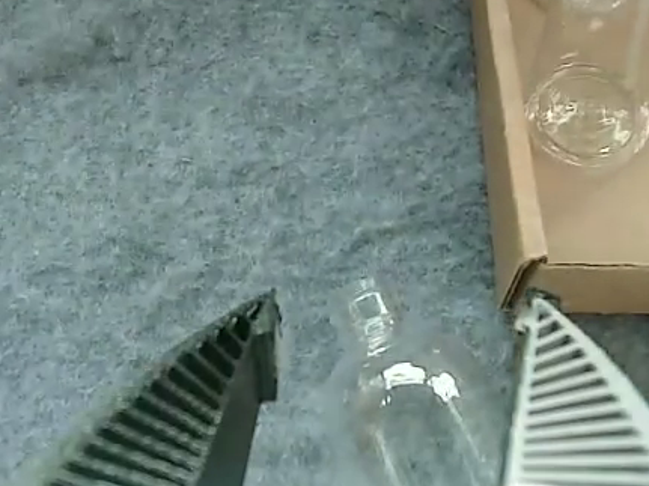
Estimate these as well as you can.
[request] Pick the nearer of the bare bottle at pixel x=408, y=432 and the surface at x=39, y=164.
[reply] bare bottle at pixel x=408, y=432
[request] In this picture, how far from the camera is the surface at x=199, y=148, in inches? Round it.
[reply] 9
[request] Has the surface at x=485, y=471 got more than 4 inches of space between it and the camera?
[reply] yep
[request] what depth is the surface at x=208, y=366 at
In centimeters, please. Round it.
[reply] 11
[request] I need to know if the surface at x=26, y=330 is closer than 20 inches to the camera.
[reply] yep
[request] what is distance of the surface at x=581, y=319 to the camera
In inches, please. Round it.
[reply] 8
